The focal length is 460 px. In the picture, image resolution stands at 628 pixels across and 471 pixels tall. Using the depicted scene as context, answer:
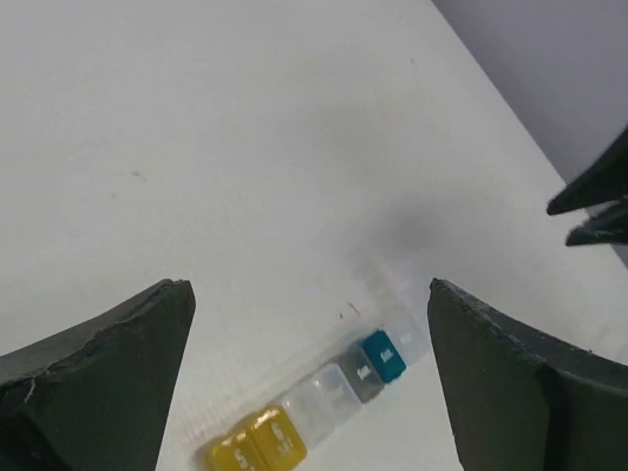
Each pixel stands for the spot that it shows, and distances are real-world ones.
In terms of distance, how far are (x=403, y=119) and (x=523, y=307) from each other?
0.871 ft

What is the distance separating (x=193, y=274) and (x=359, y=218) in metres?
0.184

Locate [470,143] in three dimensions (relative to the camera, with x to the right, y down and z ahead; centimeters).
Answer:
(21.3, -12.5, 63.2)

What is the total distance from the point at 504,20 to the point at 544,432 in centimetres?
82.7

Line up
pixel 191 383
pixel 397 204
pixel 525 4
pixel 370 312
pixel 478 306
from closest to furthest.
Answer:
pixel 478 306, pixel 191 383, pixel 370 312, pixel 397 204, pixel 525 4

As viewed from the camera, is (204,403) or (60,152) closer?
(204,403)

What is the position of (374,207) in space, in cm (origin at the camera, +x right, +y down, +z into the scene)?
(6.3, -3.0, 48.6)

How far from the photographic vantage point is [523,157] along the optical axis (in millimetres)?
686

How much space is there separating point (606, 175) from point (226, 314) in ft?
0.955

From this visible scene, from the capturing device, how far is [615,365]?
81 mm

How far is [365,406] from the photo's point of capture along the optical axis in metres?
0.374

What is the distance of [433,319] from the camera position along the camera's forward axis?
0.464 feet

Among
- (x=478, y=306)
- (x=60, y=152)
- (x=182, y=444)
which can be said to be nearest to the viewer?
(x=478, y=306)

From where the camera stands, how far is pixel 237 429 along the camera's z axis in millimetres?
306

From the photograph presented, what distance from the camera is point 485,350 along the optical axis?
0.326ft

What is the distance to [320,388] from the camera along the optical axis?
0.342 m

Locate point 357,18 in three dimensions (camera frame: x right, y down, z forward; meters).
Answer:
(0.060, -0.303, 0.642)

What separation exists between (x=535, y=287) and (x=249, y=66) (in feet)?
1.368

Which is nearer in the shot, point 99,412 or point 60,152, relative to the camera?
point 99,412

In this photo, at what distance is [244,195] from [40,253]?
16.9cm

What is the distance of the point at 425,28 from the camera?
2.378 feet

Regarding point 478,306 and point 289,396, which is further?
point 289,396

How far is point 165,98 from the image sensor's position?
419 millimetres
